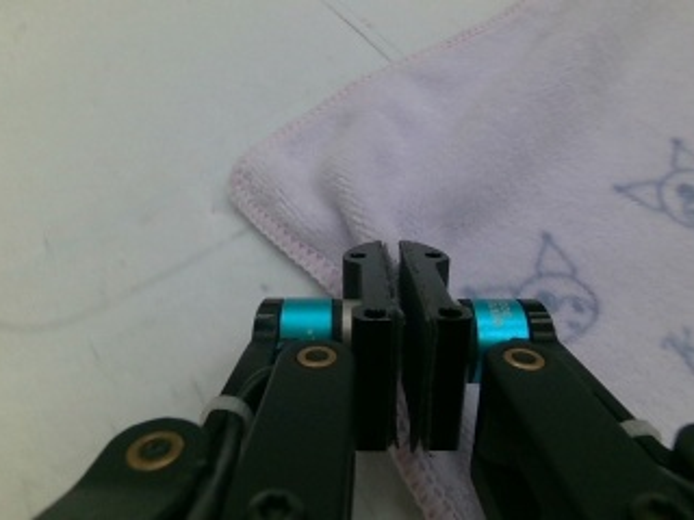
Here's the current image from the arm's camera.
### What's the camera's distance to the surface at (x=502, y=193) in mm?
120 mm

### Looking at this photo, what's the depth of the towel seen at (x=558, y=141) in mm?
132 mm

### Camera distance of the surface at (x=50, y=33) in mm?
182 mm

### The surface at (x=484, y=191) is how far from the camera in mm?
120 mm

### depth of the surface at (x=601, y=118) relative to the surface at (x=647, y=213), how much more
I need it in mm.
26 mm

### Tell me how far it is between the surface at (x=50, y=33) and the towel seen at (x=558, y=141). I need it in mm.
190 mm

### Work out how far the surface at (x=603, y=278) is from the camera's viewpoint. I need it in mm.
100 mm

